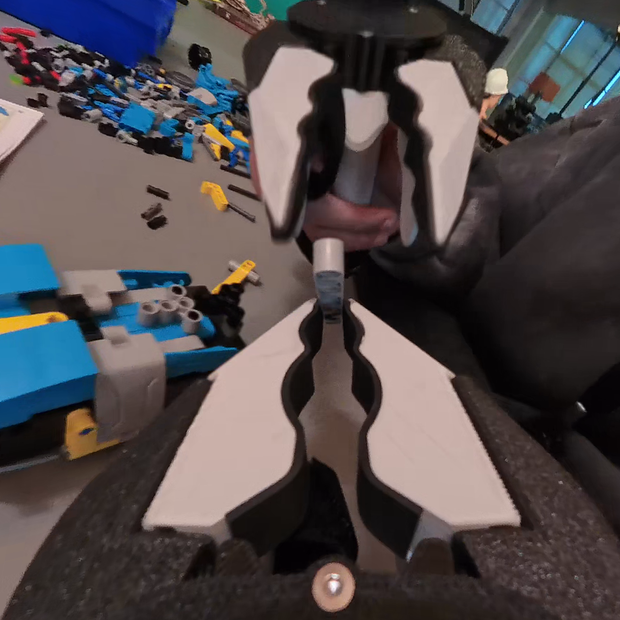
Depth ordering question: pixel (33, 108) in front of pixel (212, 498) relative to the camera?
nope
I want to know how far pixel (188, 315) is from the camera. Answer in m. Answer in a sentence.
Judging by eye, pixel (188, 315) is 0.173 m from the camera.
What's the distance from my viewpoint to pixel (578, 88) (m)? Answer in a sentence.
Relative to the camera, pixel (578, 88) sits at a depth of 4.828 m.
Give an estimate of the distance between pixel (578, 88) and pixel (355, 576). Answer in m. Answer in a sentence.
The distance from pixel (578, 88) to pixel (355, 576) is 6.500 m.
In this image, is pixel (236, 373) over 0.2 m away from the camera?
nope
